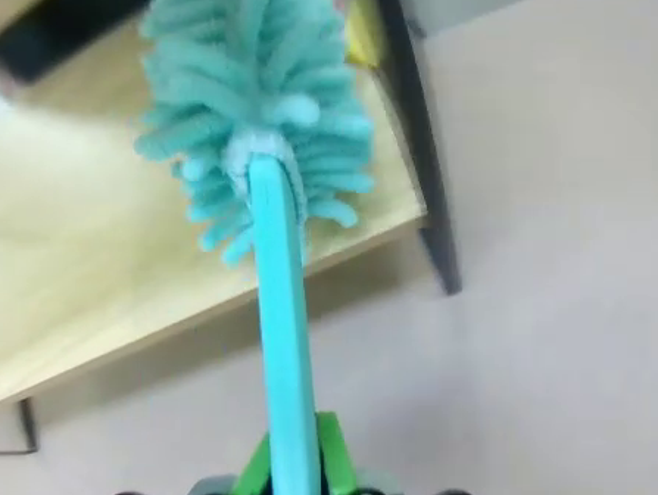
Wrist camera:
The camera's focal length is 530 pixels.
Hey, which is nearer the camera, the point at (585, 345) or the duster at (252, 86)? Answer in a sentence.
Answer: That would be the duster at (252, 86).
What's the z-distance of the point at (540, 374) from the camera? Give it in cm. Tell me briefly.
Answer: 33.6 cm or so.
Let me know whether the point at (455, 289) is farther from the camera than 80 cm. True or false?
Answer: false
Quick one: depth of the point at (112, 40)? Give it in cm. Answer in a sentence.
Answer: The point at (112, 40) sits about 30.1 cm away.
What is the true 3D distance from the point at (543, 50) to the duster at (252, 86)? Give it in cm. Tell me briefly.
Answer: Best guess: 33.7 cm.
how far apart the point at (540, 374) and the point at (112, 40)
Give it in cm. Tell me briefly.
Answer: Best guess: 35.5 cm.
